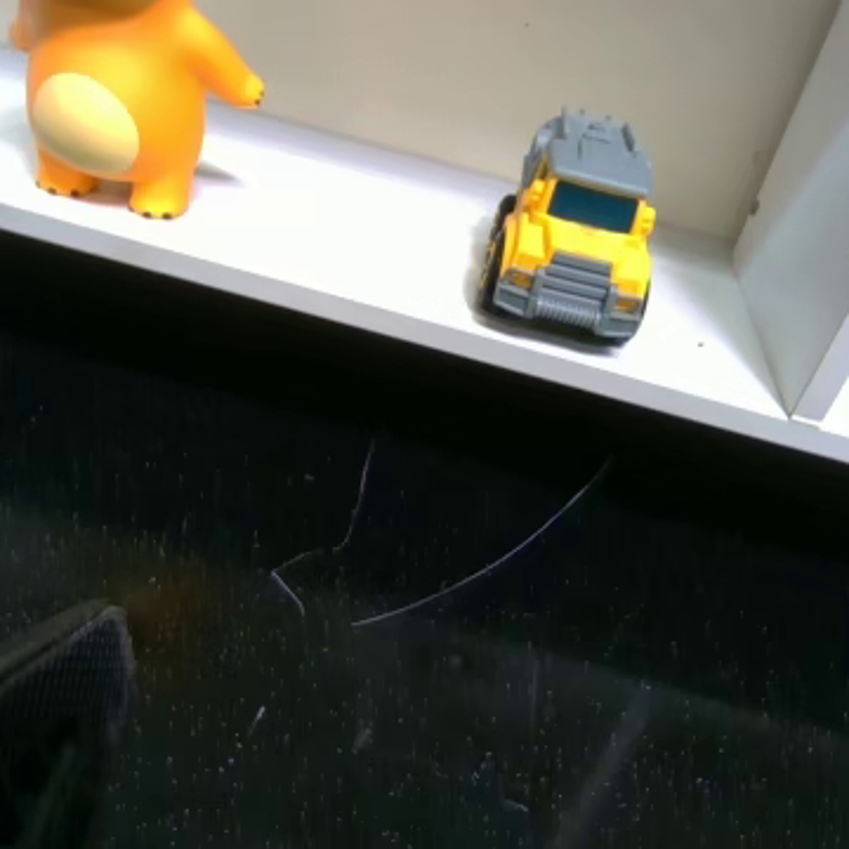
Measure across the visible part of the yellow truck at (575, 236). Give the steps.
Physical span ~ 7.9 cm
Endpoints: (556, 323), (603, 119)
Apparent span = sqrt((603 - 556)**2 + (323 - 119)**2) = 209 px
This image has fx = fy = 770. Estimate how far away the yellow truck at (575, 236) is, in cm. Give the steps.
Depth = focal length * physical span / apparent span = 770 * 7.9 / 209 = 29.1 cm
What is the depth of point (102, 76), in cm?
28.3
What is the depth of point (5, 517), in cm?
29.3
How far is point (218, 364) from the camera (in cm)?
40.8
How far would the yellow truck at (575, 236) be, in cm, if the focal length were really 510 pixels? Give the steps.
Depth = focal length * physical span / apparent span = 510 * 7.9 / 209 = 19.3 cm
